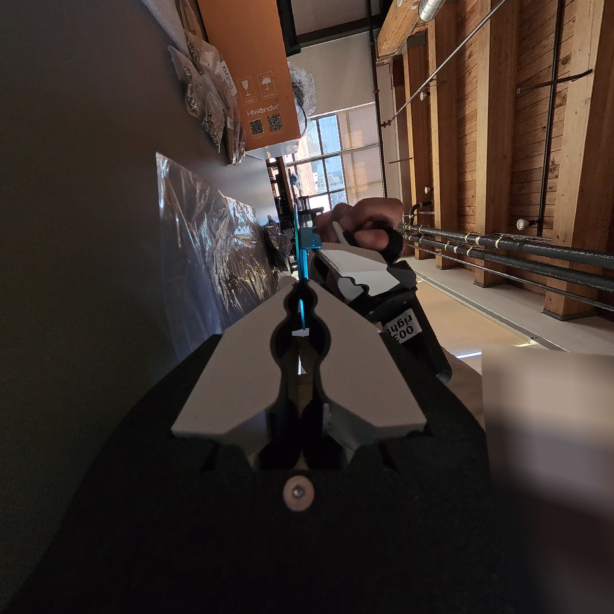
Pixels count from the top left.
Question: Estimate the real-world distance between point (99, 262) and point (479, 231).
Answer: 4.527m

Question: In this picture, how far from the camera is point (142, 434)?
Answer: 0.063m

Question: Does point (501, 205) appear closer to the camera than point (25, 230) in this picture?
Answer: no

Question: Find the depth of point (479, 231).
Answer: 3.744m

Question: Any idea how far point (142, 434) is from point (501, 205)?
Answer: 4.495m

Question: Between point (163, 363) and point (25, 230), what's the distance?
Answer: 0.065m

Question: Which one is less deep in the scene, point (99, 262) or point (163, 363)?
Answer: point (99, 262)

